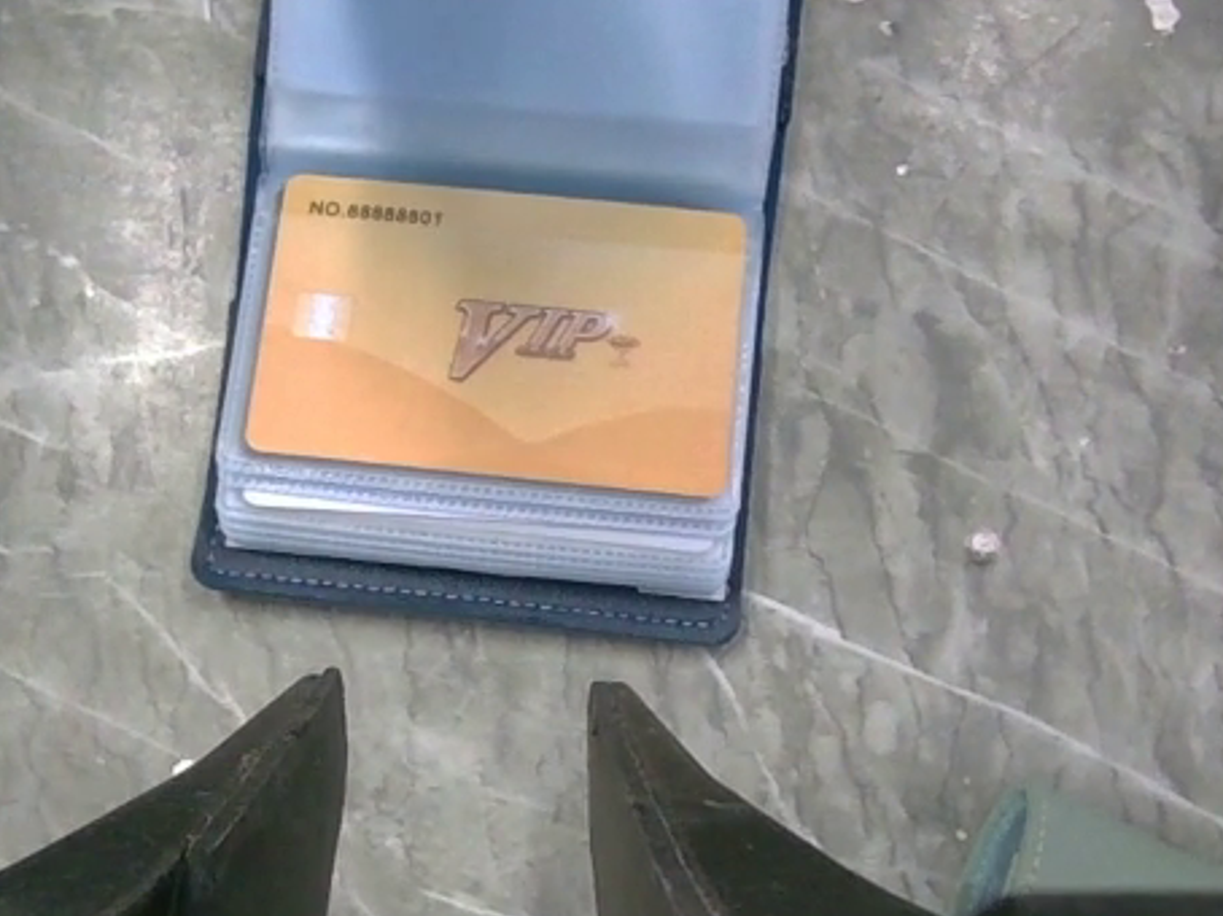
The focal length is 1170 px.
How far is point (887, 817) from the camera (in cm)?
22.5
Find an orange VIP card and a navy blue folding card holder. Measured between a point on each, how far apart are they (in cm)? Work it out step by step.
Orange VIP card: pixel (502, 338), depth: about 21.1 cm
Navy blue folding card holder: pixel (556, 57), depth: about 21.5 cm
Gap in the image plane: about 5.4 cm
Depth gap = 21.5 - 21.1 = 0.4 cm
Total distance = sqrt(gap in the image plane^2 + depth gap^2) = sqrt(5.4^2 + 0.4^2) = 5.4 cm
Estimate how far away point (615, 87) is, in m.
0.21
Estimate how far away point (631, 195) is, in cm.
21.4
